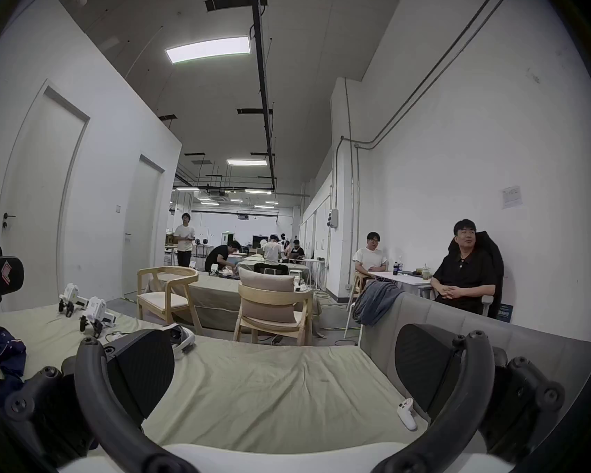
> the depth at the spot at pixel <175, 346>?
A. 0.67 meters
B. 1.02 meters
A
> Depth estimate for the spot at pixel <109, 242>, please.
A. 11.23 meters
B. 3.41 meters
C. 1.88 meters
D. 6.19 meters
C
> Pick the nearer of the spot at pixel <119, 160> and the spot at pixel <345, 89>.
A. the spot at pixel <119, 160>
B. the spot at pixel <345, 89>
A
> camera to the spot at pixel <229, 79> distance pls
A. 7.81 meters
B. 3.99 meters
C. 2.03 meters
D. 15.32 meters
B
